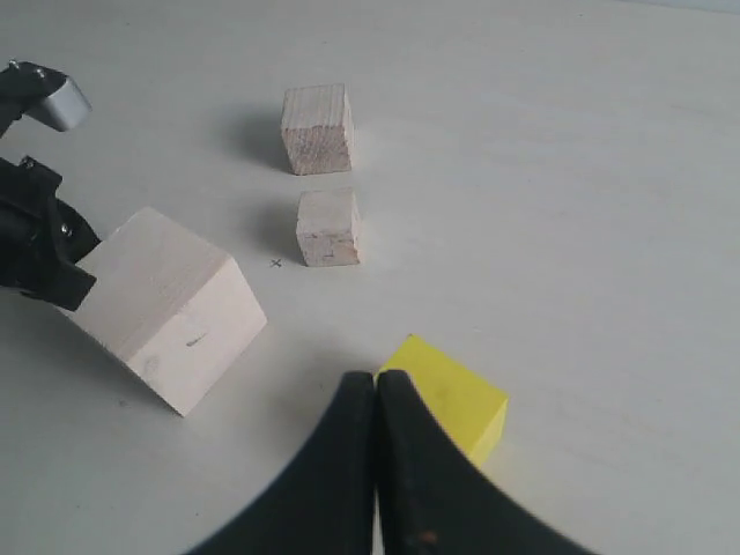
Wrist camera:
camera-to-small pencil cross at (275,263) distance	42.3 centimeters.
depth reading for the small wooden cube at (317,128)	42.9 centimeters.
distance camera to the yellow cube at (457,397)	28.1 centimeters.
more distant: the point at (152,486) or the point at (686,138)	The point at (686,138).
